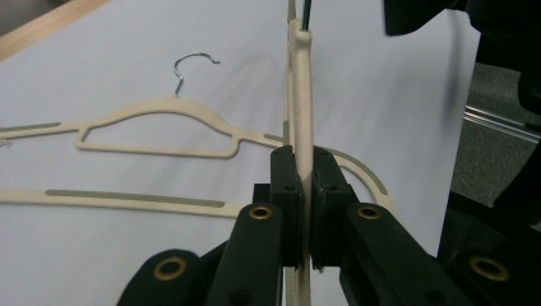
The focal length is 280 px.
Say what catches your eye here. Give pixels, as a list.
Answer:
- hanger (301,115)

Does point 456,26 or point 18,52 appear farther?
point 456,26

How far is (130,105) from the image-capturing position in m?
0.288

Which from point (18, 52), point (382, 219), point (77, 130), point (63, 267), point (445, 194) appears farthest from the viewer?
point (18, 52)

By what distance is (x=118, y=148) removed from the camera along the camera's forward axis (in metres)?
0.255

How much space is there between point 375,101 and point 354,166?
91 millimetres

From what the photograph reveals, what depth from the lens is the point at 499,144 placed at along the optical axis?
3.407 ft

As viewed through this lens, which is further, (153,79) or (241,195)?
(153,79)

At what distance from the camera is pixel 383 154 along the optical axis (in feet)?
0.841

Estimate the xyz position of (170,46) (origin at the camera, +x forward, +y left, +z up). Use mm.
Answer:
(350, 127, 135)

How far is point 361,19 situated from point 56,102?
0.391 m

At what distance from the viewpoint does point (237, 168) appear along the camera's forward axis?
0.809 ft

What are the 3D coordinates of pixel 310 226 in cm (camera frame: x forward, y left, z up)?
(8.3, -1.2, -2.2)

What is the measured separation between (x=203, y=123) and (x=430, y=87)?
0.252m

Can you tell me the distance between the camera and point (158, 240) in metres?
0.210

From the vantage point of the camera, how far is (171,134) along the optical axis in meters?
0.269

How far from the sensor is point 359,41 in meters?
0.357

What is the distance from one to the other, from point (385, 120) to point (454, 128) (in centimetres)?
6.8
